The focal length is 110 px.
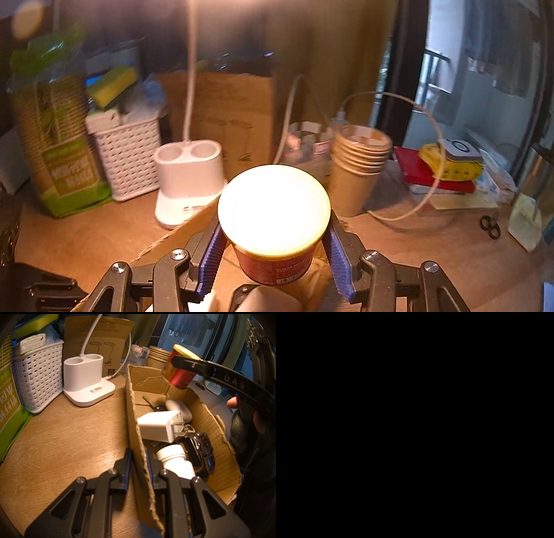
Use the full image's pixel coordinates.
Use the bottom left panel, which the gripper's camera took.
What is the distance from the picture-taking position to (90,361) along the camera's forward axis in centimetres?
16.2

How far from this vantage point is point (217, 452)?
0.12 meters

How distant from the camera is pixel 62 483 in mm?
88

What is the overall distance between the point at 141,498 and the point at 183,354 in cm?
17.8

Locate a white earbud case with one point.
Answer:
(179, 408)

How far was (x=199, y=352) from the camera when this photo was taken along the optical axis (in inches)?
48.98

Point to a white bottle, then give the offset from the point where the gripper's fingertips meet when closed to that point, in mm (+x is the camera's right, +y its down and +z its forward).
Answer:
(175, 460), offset (42, 3, -26)

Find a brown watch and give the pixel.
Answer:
[205,452]

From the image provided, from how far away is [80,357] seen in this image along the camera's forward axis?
6.41 inches

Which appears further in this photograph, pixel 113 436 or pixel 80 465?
pixel 113 436

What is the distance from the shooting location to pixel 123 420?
0.18 metres

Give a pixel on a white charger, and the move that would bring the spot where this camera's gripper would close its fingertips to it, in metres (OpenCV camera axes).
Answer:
[160, 426], offset (0.027, -0.034, -0.012)

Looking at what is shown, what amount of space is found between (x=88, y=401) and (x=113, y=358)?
0.496 ft

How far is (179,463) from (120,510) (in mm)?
87

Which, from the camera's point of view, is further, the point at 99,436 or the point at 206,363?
the point at 99,436

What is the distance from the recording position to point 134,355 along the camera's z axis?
9.36 inches

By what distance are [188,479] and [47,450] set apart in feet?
0.56

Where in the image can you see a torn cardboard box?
(136,420)

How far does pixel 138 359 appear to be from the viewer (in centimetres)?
24.3

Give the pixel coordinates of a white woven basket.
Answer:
(40, 372)

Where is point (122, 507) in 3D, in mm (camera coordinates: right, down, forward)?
(-17, 94, 94)

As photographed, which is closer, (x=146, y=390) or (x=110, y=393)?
(x=110, y=393)

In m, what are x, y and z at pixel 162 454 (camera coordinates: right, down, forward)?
(0.029, 0.033, 0.113)
